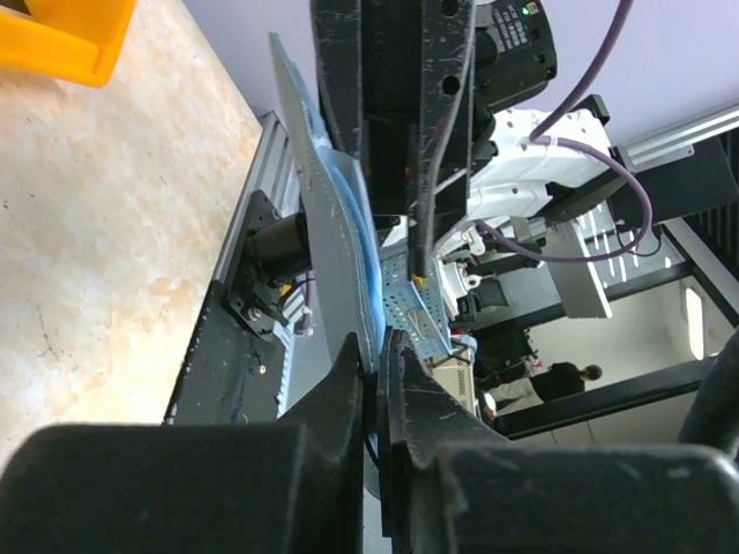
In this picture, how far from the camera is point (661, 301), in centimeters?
441.3 cm

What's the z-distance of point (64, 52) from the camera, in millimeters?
314 mm

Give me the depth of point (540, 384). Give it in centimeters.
418.4 cm

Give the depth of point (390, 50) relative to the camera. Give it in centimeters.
22.2 cm

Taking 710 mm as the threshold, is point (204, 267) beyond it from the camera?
no

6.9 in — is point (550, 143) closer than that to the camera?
no

